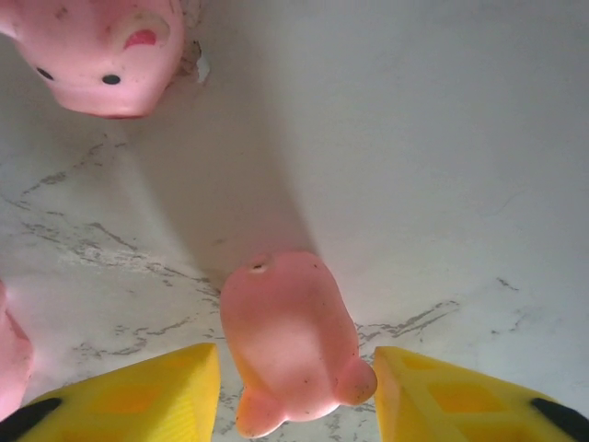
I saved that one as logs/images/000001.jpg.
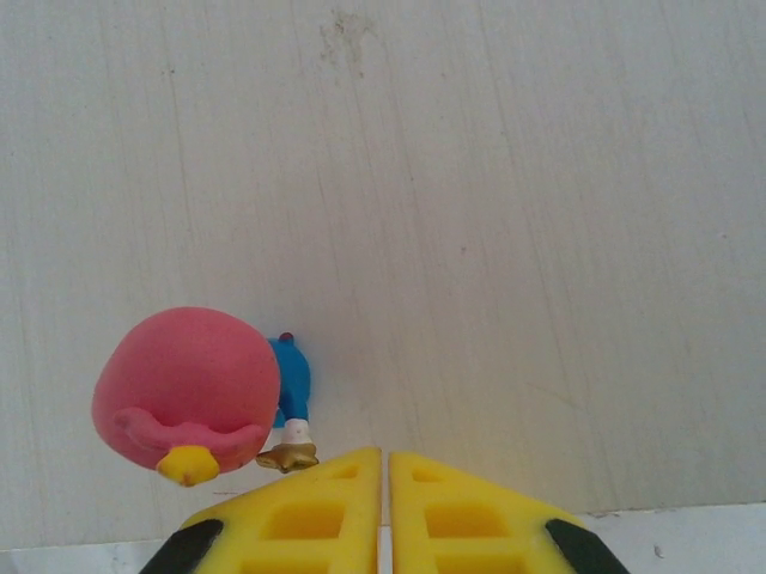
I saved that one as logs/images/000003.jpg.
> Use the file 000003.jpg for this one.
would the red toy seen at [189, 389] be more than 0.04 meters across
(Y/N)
N
